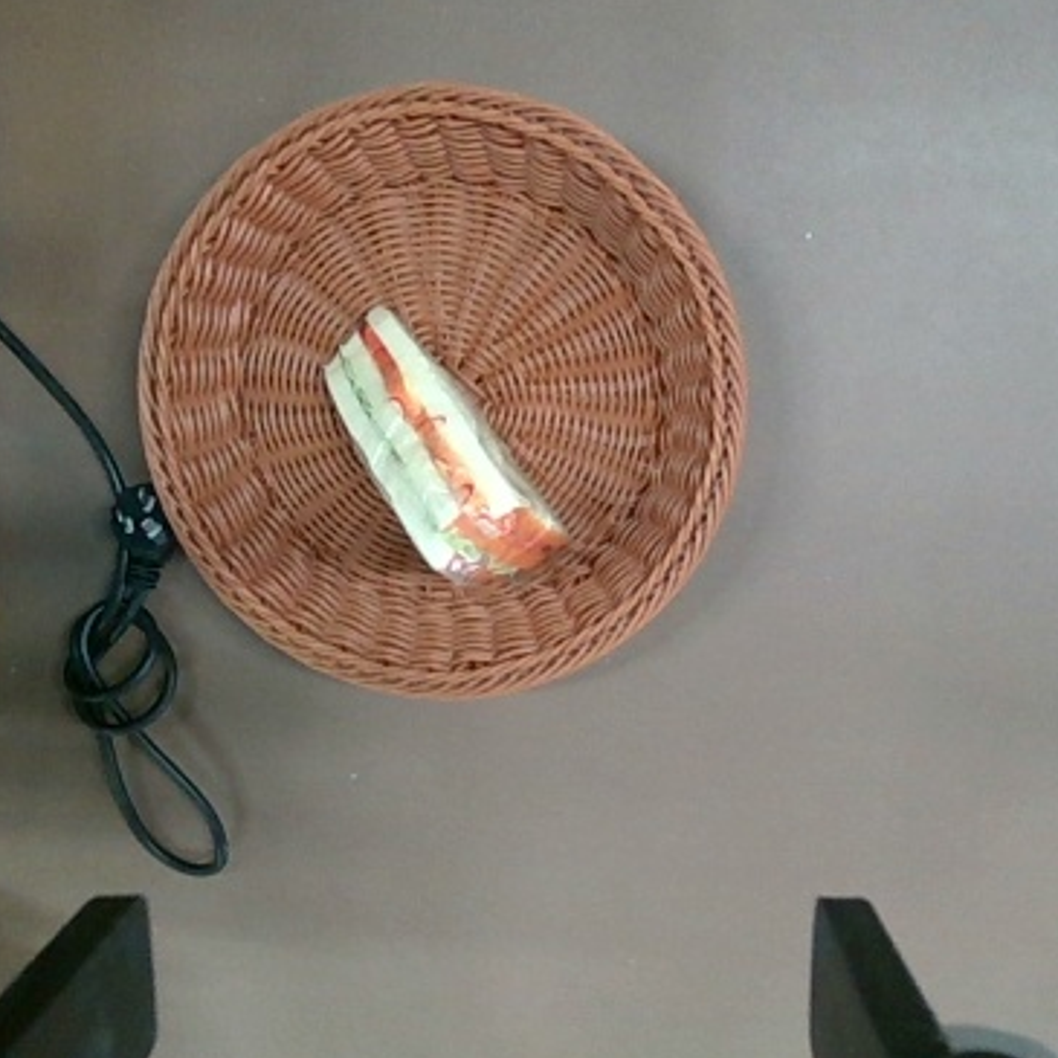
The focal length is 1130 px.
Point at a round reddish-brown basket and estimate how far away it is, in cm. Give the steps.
Position in the image: (595, 221)
Endpoints: (368, 95), (516, 689)
Size in the image = √((516 - 368)² + (689 - 95)²) = 612 px
True size ≈ 29.1 cm
Depth = focal length · true size / size in the image = 1130 · 29.1 / 612 = 53.7 cm
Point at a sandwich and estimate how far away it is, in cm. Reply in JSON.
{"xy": [439, 444], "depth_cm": 50.2}
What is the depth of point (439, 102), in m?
0.512
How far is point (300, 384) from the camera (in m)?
0.581
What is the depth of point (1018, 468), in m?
0.600
